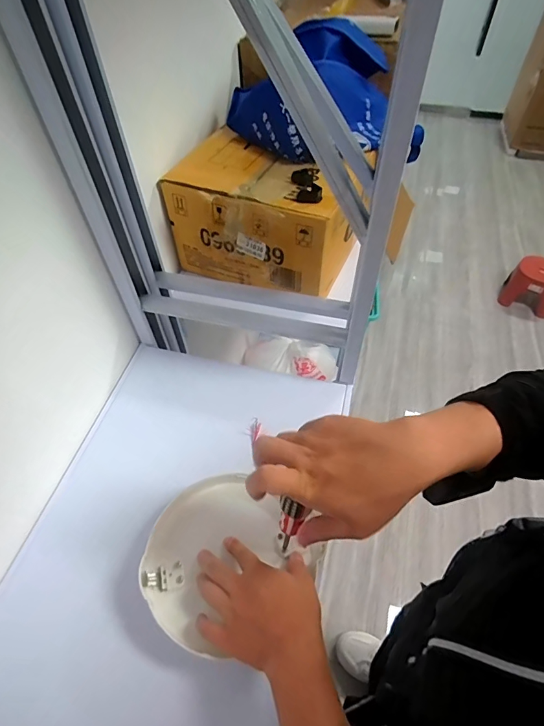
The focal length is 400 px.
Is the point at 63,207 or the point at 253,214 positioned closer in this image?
the point at 63,207

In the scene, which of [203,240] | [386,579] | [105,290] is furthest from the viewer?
[386,579]

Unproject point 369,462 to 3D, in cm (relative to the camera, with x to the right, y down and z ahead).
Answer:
(7.9, 8.0, 32.5)

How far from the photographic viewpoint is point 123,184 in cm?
58.1

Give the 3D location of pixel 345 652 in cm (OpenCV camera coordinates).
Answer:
(22.6, 89.0, 124.1)

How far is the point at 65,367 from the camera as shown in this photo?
25.59 inches

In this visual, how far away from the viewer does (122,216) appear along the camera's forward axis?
0.60m

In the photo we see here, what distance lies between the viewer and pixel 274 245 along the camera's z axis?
2.384 ft

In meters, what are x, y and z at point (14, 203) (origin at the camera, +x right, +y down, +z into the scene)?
(-0.334, -0.207, 0.522)

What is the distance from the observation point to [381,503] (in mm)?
320

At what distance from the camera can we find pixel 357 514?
0.32 m

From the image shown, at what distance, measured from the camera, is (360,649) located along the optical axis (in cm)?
122.9

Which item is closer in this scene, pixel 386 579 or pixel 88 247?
pixel 88 247

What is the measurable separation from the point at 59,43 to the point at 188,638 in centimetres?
67.4

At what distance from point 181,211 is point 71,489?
52.5cm

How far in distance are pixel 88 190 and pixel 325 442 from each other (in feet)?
1.48

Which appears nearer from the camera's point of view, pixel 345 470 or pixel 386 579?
pixel 345 470

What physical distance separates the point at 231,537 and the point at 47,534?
0.962ft

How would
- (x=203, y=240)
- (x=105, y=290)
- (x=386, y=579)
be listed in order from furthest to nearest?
(x=386, y=579) > (x=203, y=240) > (x=105, y=290)

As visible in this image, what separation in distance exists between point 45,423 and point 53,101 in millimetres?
457

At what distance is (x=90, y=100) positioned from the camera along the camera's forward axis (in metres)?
0.49

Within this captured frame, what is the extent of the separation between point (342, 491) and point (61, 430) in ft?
1.75

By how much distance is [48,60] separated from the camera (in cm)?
42.5
